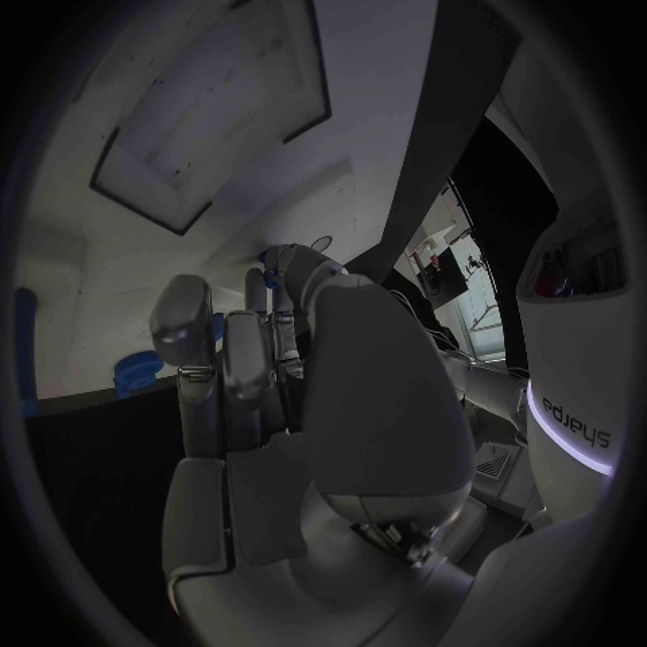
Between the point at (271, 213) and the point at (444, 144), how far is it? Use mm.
They're about 156 mm apart.
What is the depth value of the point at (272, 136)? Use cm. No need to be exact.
The point at (272, 136) sits about 5 cm away.
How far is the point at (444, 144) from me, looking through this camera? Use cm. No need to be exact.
Around 11 cm.
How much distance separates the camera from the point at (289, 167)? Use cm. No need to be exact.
8 cm or so.
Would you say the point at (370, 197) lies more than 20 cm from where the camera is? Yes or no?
no
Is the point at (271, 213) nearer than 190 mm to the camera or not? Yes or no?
yes
